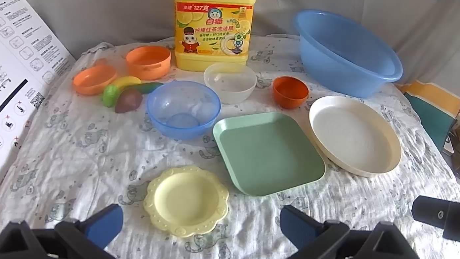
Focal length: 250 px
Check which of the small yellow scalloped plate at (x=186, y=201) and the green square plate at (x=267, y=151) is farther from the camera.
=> The green square plate
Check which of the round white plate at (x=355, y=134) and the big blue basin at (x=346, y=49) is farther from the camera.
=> The big blue basin
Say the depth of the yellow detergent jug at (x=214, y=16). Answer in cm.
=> About 40 cm
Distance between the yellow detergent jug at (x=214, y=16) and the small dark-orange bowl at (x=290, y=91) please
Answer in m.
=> About 0.19 m
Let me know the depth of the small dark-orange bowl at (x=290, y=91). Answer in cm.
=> About 42 cm
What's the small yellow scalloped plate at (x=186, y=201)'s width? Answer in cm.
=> About 10 cm
